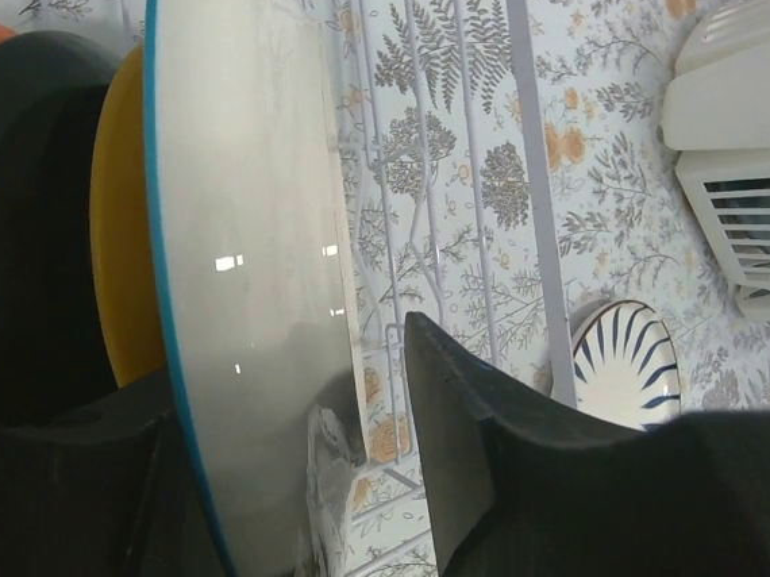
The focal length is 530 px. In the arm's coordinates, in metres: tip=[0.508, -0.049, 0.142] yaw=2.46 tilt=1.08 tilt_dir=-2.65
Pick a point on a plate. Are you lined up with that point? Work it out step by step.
Plate: pixel (627, 381)
Spot straight below the gripper: (187, 312)
Offset right in the picture ≈ 0.392 m
Offset up in the picture ≈ -0.066 m
Picture right, in the arm's axes = (cos(yaw), sin(yaw)) = (cos(2.46), sin(2.46)) = (-0.777, 0.630)
Picture up, in the arm's axes = (-sin(yaw), cos(yaw)) = (-0.630, -0.777)
Move = offset right × picture right + offset up × picture up = 0.392 × (-0.777, 0.630) + (-0.066) × (-0.630, -0.777) = (-0.263, 0.298) m
New position = tip + move = (0.508, -0.049) + (-0.263, 0.298) = (0.245, 0.249) m
Distance to move = √((-0.263)² + 0.298²) = 0.397 m
Lined up (within 0.02 m)? 0.397 ≥ 0.02, so no
